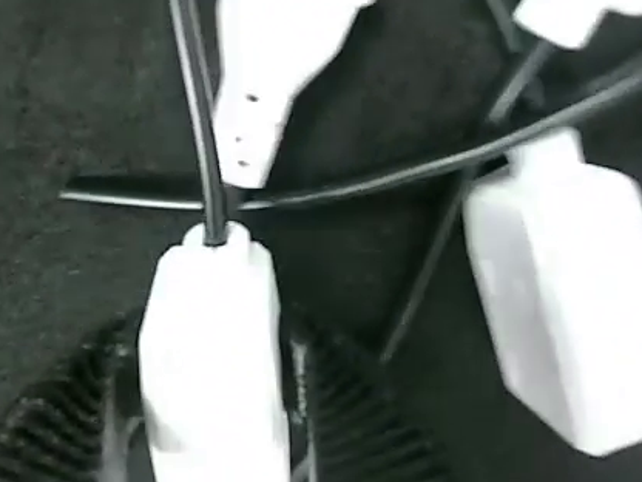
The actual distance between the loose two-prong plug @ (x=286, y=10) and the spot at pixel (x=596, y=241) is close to 0.06 m.
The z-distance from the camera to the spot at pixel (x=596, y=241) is 0.12 m.
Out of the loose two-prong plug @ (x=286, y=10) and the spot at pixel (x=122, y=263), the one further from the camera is the spot at pixel (x=122, y=263).
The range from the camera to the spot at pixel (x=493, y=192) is 0.13 m.
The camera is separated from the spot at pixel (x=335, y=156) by 0.13 m.
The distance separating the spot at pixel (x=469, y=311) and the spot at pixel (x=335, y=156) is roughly 0.05 m.
